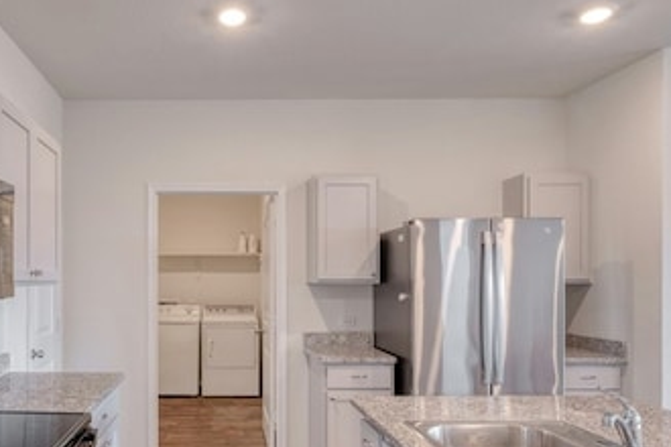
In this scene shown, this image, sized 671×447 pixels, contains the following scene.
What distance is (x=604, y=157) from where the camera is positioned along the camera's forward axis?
3948mm

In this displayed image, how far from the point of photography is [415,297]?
10.7 feet

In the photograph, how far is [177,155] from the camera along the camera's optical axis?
12.4ft

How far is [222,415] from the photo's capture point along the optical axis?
5.08m

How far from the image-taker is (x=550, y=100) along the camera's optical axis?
14.4ft

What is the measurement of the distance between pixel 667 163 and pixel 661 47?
0.62 m

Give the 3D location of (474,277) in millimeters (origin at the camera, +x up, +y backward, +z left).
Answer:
(-313, -3313, -726)

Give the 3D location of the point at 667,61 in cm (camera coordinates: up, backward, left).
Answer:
(84, -356, -171)

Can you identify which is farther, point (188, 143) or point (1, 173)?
point (188, 143)

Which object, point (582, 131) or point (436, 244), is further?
point (582, 131)

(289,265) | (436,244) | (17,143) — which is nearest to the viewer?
(17,143)

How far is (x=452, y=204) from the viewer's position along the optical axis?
4.18m

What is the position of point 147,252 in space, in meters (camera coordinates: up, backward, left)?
(-0.20, -3.67, 1.31)

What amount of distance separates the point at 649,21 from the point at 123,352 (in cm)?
346

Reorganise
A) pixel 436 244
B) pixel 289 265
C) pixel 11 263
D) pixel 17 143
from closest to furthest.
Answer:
pixel 11 263
pixel 17 143
pixel 436 244
pixel 289 265

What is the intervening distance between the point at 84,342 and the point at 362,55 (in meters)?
2.55

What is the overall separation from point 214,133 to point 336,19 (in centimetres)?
138

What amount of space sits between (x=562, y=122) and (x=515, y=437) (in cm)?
294

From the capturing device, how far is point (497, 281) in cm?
333

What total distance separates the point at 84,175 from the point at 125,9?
1.50m

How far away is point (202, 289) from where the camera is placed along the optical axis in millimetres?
6372

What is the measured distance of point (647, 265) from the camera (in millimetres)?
3551

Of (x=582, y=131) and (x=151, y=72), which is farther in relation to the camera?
(x=582, y=131)
